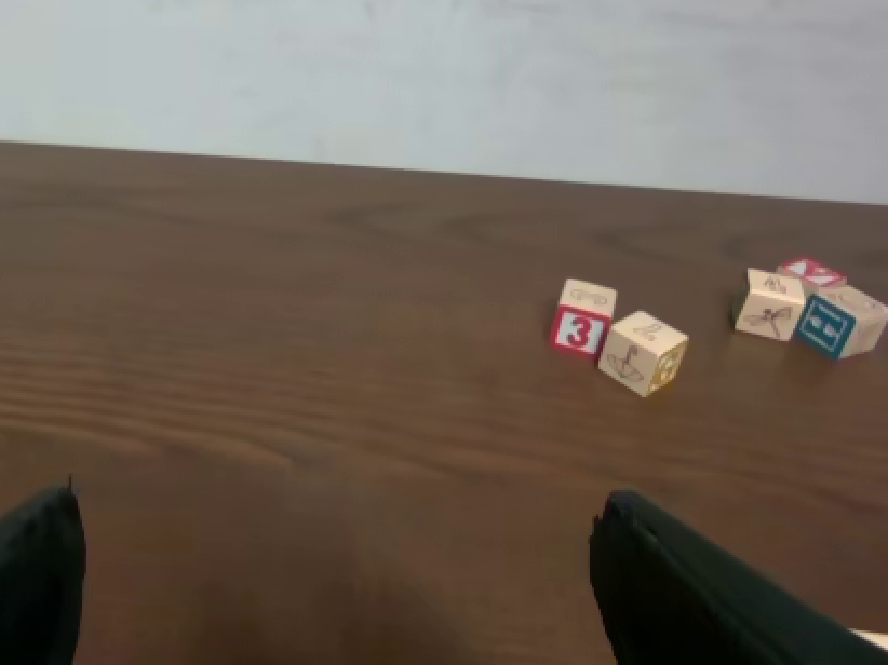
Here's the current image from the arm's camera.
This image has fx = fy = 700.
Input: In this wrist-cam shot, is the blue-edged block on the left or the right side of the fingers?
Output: Right.
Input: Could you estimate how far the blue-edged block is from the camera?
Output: 400 millimeters.
